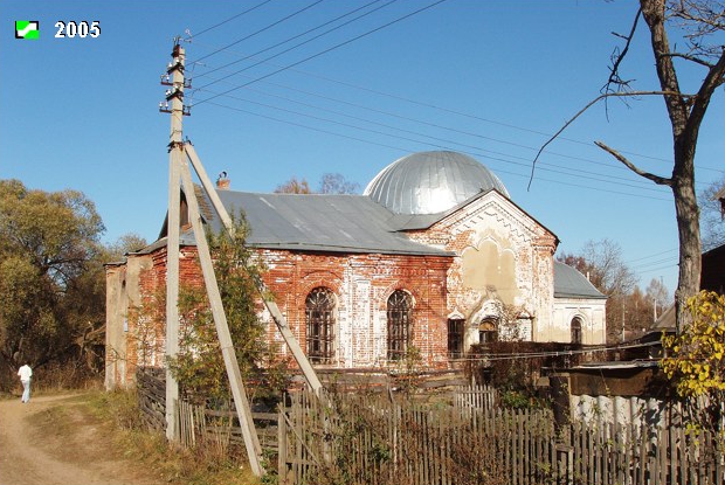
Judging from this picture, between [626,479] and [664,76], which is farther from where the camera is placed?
[664,76]

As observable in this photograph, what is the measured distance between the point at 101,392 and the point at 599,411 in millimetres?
20150

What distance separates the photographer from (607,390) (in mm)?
9562

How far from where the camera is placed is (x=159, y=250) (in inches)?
862

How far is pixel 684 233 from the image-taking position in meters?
10.1

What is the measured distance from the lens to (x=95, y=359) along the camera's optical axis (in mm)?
30825

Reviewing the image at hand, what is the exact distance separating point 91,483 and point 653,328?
43.0 feet

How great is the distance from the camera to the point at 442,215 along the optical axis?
25.7 m

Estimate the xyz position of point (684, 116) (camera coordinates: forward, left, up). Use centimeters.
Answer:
(1035, -455, 178)

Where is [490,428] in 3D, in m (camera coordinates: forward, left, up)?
(9.36, -1.64, -2.38)

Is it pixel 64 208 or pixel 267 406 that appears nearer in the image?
pixel 267 406

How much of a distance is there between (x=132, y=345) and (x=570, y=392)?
51.7 feet

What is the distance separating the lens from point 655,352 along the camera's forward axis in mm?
18051

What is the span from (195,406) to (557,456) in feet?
23.2

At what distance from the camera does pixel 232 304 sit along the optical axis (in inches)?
535

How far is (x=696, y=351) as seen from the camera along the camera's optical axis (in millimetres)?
8144

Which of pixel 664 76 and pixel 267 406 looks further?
pixel 267 406

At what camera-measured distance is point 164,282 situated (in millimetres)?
21793

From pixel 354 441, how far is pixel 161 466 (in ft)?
13.0

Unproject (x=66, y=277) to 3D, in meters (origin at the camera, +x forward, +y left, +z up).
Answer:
(32.84, 13.30, -1.57)

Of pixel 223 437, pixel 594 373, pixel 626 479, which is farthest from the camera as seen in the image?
pixel 223 437

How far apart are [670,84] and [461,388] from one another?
314 inches

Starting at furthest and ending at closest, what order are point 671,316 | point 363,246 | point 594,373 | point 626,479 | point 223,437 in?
point 363,246 → point 671,316 → point 223,437 → point 594,373 → point 626,479
